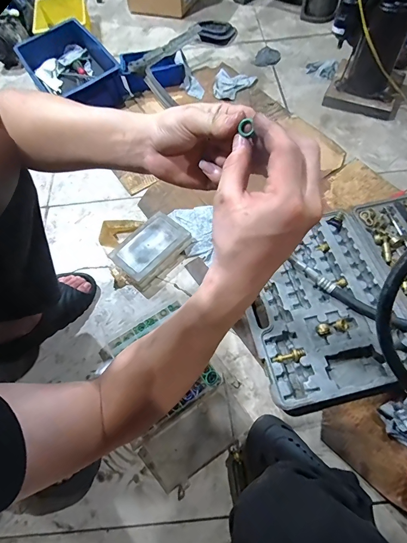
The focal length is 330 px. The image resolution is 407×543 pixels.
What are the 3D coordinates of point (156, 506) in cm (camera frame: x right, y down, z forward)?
(-8.9, 45.0, 63.2)

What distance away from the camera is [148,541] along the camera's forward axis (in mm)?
606

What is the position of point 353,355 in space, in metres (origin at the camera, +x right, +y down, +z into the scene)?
(0.339, 0.190, 0.745)

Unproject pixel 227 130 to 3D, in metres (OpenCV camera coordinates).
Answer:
(0.020, -0.121, 0.283)

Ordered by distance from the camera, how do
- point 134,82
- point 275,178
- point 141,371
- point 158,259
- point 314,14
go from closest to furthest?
point 275,178, point 141,371, point 158,259, point 134,82, point 314,14

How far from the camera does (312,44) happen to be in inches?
55.07

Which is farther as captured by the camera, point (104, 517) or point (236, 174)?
point (104, 517)

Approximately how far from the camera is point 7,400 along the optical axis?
0.286 metres

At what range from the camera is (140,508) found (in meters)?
0.632

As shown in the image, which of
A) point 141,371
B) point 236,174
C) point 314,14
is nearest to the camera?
point 236,174

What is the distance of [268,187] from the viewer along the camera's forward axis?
240 millimetres

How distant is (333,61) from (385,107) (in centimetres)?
30.4

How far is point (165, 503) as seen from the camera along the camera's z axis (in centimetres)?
63.4

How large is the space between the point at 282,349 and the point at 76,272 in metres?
0.564

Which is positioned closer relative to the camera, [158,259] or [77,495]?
[77,495]

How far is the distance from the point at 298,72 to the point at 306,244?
0.830m

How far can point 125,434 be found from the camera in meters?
0.359

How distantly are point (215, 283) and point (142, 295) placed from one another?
0.609m

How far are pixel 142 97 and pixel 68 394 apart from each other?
4.145 ft

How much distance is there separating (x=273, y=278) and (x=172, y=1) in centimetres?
152.9

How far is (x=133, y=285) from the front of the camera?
87.3 centimetres

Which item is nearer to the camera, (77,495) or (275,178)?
(275,178)

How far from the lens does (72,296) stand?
81.2 centimetres
